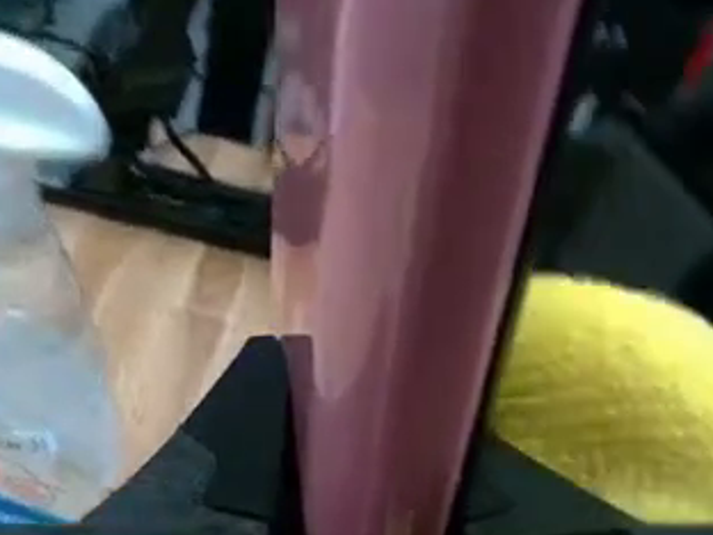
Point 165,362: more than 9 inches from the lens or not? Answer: Yep
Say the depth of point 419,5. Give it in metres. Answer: About 0.050 metres from the camera.
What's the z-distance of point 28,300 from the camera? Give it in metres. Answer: Point 28,300 sits about 0.243 metres away.
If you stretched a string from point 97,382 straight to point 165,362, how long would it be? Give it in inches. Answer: My estimate is 8.6 inches.
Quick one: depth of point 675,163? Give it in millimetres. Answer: About 152 millimetres.
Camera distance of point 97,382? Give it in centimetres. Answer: Roughly 28.2 centimetres.
